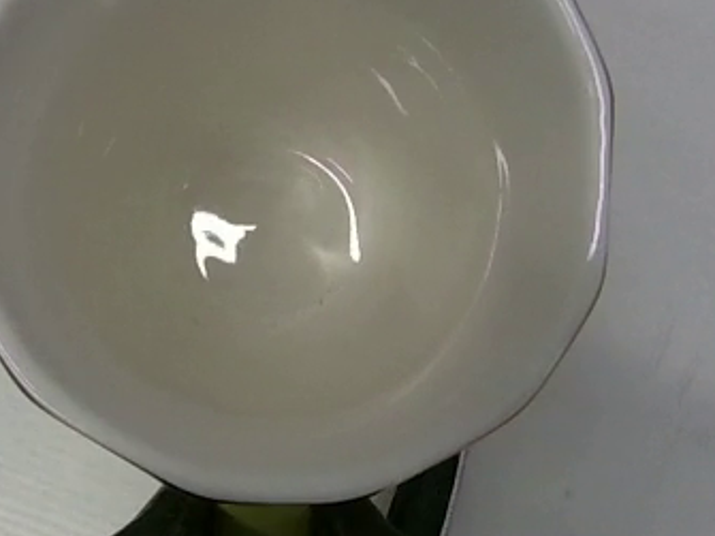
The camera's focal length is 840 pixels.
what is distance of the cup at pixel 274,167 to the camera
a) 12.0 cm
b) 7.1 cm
a
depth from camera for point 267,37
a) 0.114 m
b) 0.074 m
a
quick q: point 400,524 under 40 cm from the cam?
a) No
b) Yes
b
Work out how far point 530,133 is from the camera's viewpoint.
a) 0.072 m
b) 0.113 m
b
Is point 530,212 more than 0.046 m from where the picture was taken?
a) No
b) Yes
b
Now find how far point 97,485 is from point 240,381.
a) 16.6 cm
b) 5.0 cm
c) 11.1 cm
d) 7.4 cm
c
